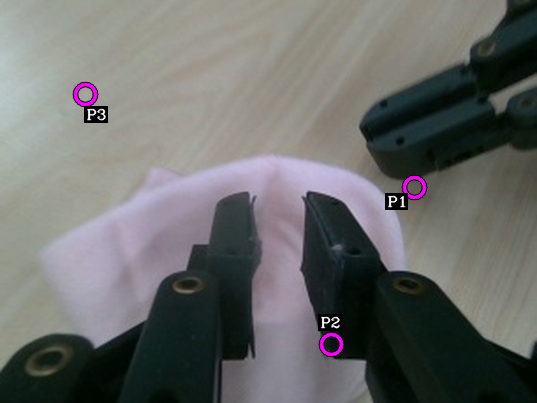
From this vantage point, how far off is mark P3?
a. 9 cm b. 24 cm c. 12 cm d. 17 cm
d. 17 cm
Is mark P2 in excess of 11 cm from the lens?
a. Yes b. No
b. No
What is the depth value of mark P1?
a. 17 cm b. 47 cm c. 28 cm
a. 17 cm
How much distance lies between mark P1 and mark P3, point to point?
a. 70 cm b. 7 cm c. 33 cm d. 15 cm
d. 15 cm
